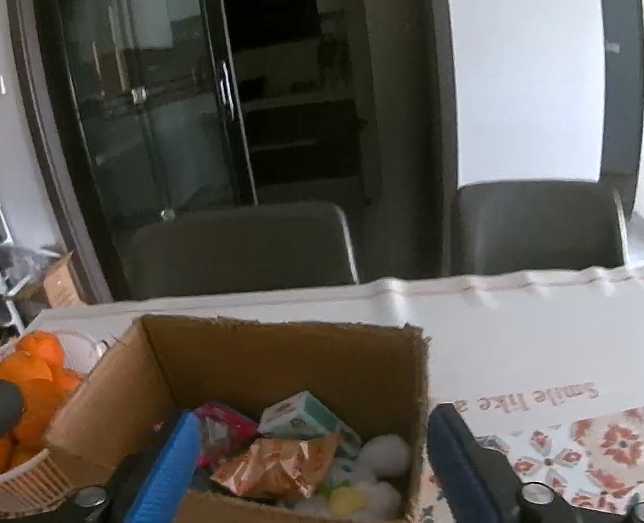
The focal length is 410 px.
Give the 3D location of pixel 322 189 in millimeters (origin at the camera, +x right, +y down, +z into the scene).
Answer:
(1, -288, 1644)

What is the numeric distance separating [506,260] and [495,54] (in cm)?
87.8

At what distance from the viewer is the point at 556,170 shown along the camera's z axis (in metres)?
1.31

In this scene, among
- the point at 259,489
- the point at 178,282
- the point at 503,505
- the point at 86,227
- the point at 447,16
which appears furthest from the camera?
the point at 86,227

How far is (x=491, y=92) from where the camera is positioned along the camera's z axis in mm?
1204

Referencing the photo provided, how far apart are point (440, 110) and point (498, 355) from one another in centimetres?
104.7

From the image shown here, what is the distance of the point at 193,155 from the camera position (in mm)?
1458

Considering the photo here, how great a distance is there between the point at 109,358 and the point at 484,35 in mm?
1350

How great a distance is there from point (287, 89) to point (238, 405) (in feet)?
4.45

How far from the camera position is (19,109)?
4.058 ft

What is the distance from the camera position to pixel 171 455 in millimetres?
95

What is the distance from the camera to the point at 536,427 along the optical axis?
34.5cm

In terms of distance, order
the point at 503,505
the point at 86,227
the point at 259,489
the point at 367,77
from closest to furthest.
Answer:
the point at 503,505 → the point at 259,489 → the point at 367,77 → the point at 86,227

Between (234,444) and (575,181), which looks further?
(575,181)

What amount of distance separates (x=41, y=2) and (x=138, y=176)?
0.89 meters

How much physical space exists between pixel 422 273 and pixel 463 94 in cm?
81.1

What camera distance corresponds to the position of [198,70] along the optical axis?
1305mm

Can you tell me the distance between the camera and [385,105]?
146.9 centimetres

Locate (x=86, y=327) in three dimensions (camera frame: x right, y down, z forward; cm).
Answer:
(-38.6, 10.1, 59.4)

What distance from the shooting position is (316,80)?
4.721 feet

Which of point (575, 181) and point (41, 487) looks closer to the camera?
point (41, 487)

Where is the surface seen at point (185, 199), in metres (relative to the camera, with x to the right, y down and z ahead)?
(-0.528, -0.247, 1.540)

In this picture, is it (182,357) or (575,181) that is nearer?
(182,357)
